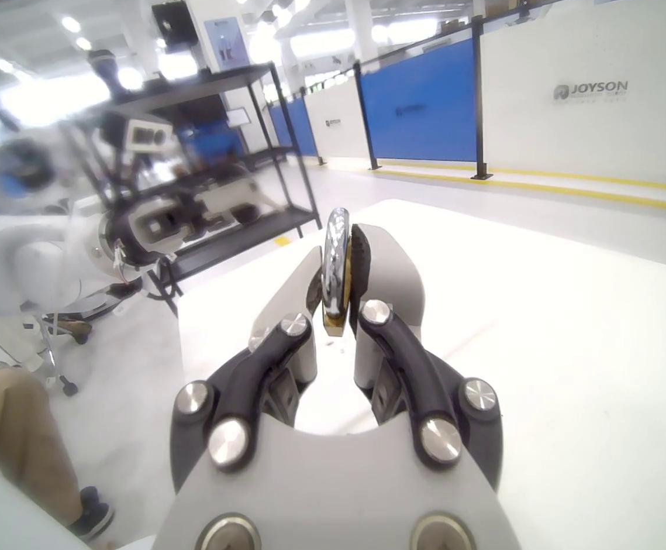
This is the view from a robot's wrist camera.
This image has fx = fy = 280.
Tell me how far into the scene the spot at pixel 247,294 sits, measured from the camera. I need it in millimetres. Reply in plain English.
The spot at pixel 247,294 has a depth from the camera of 554 mm.

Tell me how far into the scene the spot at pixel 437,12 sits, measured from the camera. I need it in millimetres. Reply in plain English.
The spot at pixel 437,12 has a depth from the camera of 3958 mm.

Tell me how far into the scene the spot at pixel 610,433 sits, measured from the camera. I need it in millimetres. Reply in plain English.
The spot at pixel 610,433 has a depth from the camera of 216 mm.

